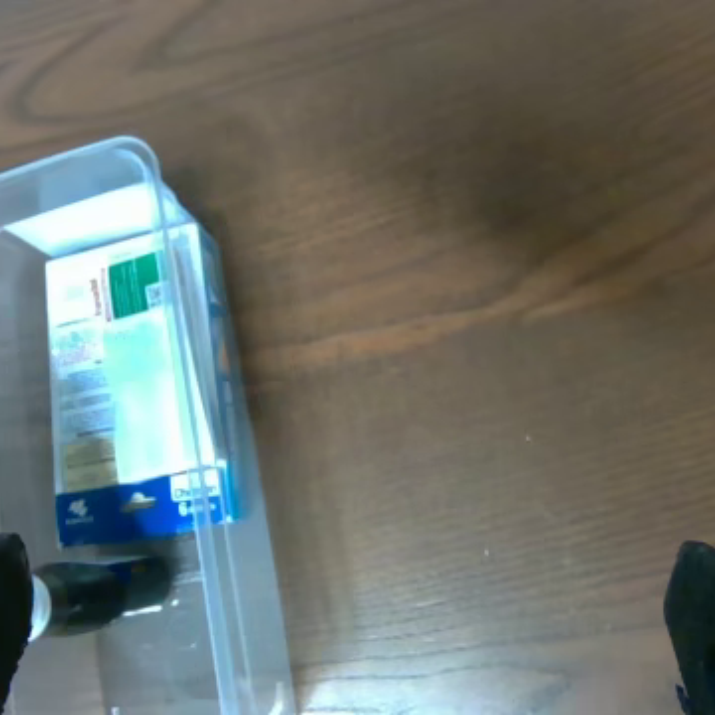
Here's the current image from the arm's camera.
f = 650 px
Operator: lateral delta fingertips to the container at pixel (187, 656)
(Unit: centimetres) Reply in plain English.
Robot: In the left-right direction, the container at pixel (187, 656) is displaced from the claw by 9.0 centimeters to the left.
Operator: Along the gripper's pointing direction, would the container at pixel (187, 656) lie beyond a 40 centimeters advance? Return a boolean.
Robot: False
Operator: Tell me whether the hand should shift up or down, as the wrist camera sees it, to point at the container at pixel (187, 656). Reply in plain English.
Robot: In the camera picture, the vertical way to aim at the container at pixel (187, 656) is down.
